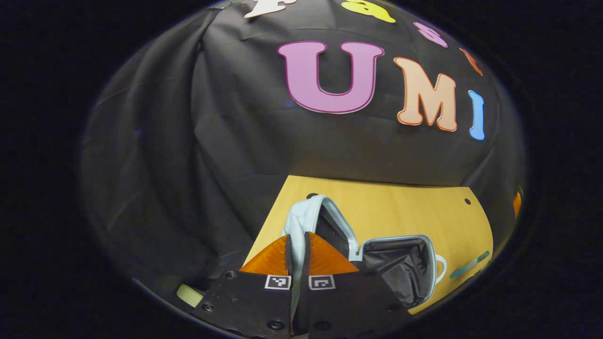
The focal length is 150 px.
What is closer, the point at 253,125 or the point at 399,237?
the point at 399,237

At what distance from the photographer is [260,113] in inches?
19.63

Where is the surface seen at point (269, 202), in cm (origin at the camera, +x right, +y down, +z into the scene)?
(-18.1, 19.9, 82.6)

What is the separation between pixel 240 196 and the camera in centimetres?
82.6

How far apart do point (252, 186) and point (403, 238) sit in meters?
0.710

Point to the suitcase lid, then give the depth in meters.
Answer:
[308, 219], 0.161 meters

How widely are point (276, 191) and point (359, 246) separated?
1.660ft

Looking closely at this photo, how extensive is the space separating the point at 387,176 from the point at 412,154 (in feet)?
0.532

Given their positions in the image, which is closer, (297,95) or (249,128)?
(297,95)

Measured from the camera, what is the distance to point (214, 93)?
0.458 metres

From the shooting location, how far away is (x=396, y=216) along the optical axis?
44.7cm

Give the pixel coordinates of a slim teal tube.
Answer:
[468, 266]

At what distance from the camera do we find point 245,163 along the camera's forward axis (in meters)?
0.679

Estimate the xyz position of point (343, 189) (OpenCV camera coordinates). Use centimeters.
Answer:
(17.6, 8.3, 60.0)

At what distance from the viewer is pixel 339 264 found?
0.083m

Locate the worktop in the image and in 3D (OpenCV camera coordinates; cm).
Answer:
(400, 211), at (37.9, 17.2, 46.4)

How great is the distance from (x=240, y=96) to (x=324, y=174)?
50.0 cm

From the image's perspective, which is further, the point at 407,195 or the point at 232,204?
the point at 232,204

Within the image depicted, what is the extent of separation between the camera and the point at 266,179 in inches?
27.99

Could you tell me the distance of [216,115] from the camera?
0.525 m
